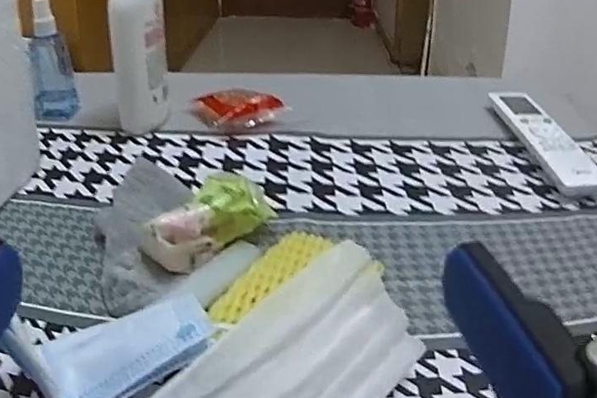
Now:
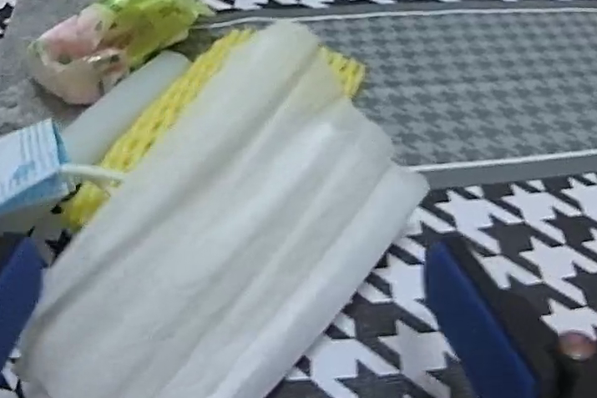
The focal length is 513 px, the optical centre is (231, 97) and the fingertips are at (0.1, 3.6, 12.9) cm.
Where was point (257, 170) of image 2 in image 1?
[329, 332]
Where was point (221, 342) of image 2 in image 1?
out of view
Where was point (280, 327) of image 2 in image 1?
out of view
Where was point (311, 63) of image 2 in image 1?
[364, 271]
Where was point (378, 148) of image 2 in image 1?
[399, 324]
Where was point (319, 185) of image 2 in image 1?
[362, 344]
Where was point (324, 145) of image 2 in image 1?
[367, 320]
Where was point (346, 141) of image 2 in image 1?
[381, 318]
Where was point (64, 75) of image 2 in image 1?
[172, 251]
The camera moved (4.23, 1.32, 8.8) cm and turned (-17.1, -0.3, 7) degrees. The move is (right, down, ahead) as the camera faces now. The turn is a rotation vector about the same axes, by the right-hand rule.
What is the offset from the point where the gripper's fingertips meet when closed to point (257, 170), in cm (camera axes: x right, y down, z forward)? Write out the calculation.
In image 1: (329, 332)
Lens distortion: too large to triangulate
Estimated depth ≈ 12.8 cm
Right of the camera = (x - centre x) × depth / focal length = (257 - 231) × 12.8 / 513 = 0.6 cm
Down from the camera = (y - centre y) × depth / focal length = (170 - 97) × 12.8 / 513 = 1.8 cm
Offset = (right, down, depth) - fingertips = (0.6, 1.8, 12.8) - (0.1, 3.6, 12.9) = (0.5, -1.8, -0.1) cm
Between the fingers? maybe
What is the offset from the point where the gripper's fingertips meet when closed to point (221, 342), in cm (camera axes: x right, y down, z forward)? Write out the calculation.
In image 1: out of view, so can't triangulate
Estimated depth ≈ 11.7 cm
Right of the camera ≈ -0.2 cm
Down from the camera ≈ 6.1 cm
Offset = (right, down, depth) - fingertips = (-0.2, 6.1, 11.7) - (0.1, 3.6, 12.9) = (-0.3, 2.5, -1.2) cm
Between the fingers? no
